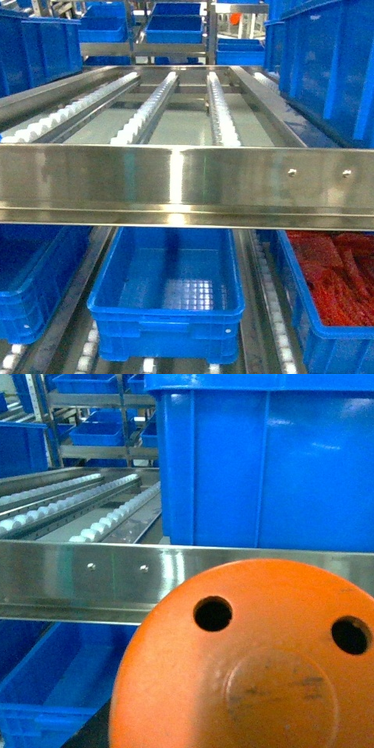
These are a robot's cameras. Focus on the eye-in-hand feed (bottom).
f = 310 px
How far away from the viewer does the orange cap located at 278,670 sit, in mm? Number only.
67
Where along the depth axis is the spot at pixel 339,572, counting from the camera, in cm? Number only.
31.2
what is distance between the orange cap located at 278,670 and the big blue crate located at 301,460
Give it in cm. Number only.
26.1
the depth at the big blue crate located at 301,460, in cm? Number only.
28.5
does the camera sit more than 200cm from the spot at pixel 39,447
no
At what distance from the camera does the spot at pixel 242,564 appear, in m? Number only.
0.087
